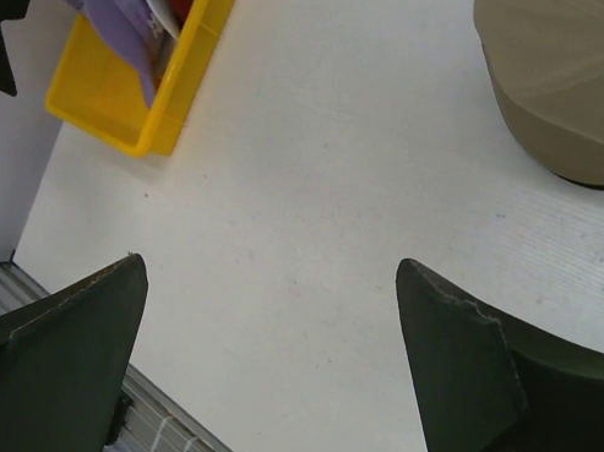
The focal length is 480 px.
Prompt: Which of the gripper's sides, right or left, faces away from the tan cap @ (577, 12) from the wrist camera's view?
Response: left

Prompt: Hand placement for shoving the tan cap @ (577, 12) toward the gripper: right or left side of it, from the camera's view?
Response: right

